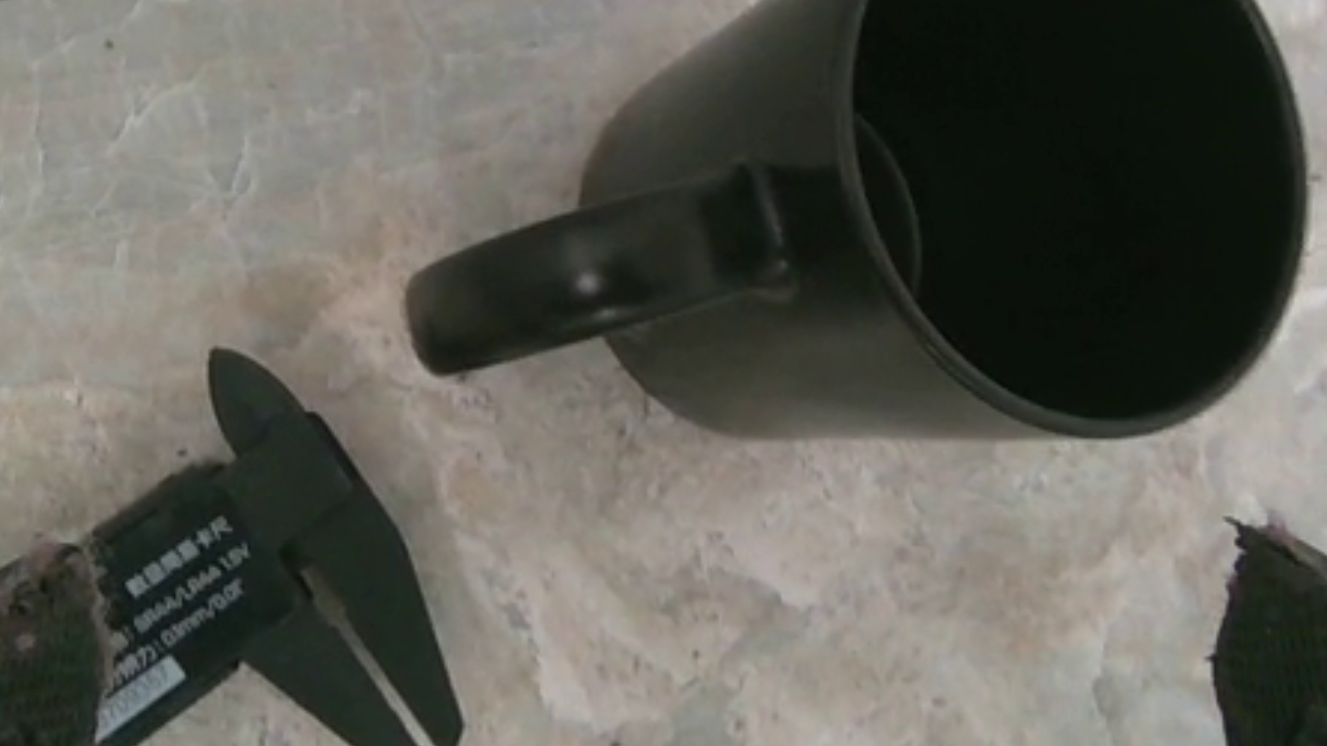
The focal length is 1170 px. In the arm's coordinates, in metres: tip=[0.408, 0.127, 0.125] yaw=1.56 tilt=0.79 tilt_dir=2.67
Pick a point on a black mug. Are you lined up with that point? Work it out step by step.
Black mug: at (979, 183)
Where the gripper would land, going straight down: (394, 531)
Offset right in the picture ≈ 0.108 m
Offset up in the picture ≈ 0.063 m
Picture right, in the arm's axes = (cos(yaw), sin(yaw)) = (cos(1.56), sin(1.56)) = (0.011, 1.000)
Picture up, in the arm's axes = (-sin(yaw), cos(yaw)) = (-1.000, 0.011)
Move = offset right × picture right + offset up × picture up = 0.108 × (0.011, 1.000) + 0.063 × (-1.000, 0.011) = (-0.062, 0.109) m
New position = tip + move = (0.408, 0.127) + (-0.062, 0.109) = (0.346, 0.236) m
Distance to move = √((-0.062)² + 0.109²) = 0.125 m
Lined up (within 0.02 m)? 0.125 ≥ 0.02, so no
